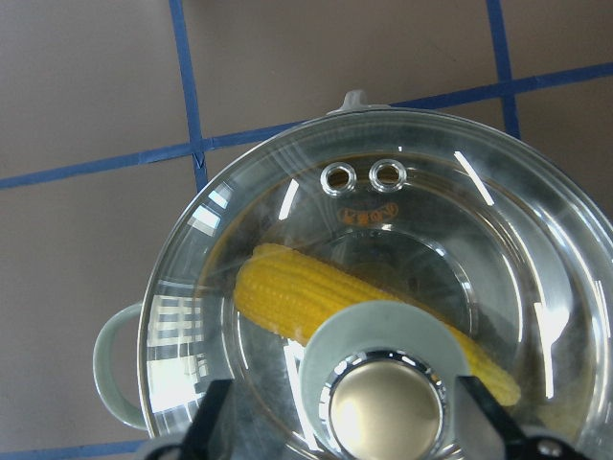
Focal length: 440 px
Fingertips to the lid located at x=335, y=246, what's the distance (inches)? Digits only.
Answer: 5.4
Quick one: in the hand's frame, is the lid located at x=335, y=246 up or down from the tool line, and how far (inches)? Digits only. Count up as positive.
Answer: 1.4
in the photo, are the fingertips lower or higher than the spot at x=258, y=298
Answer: lower
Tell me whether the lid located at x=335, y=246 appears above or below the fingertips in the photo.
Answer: above
